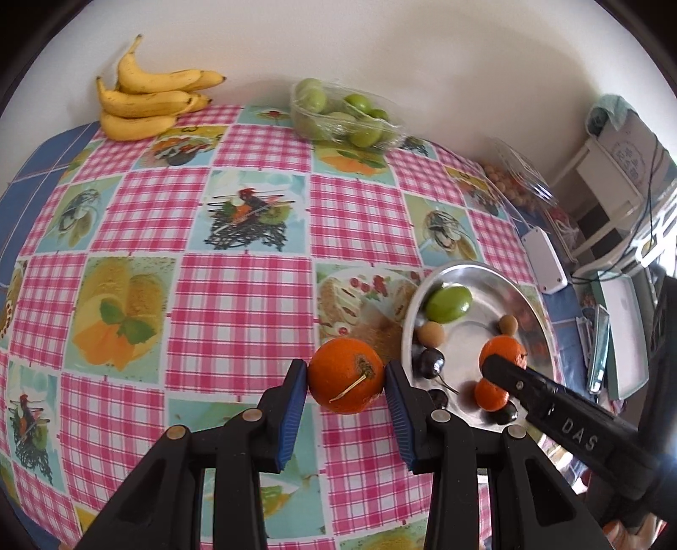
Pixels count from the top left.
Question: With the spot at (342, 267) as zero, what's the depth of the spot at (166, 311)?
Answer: -6.7 centimetres

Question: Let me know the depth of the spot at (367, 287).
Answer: 24.8 centimetres

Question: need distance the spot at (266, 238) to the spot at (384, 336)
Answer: 14.6 centimetres

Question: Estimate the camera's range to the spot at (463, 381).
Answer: 23.6 centimetres

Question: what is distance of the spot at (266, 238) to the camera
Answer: 24.0 centimetres

